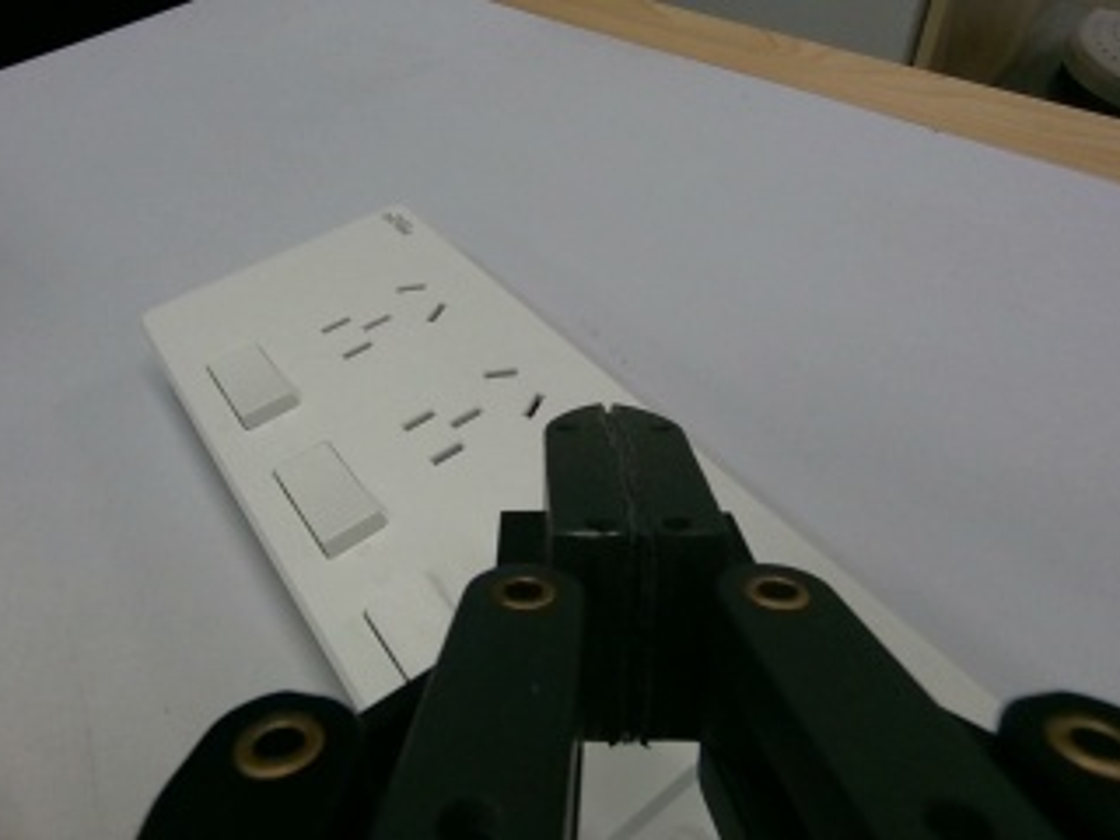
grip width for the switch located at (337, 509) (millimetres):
13
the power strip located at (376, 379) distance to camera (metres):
0.183
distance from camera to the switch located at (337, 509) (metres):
0.156
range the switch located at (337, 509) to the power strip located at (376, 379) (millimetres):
39
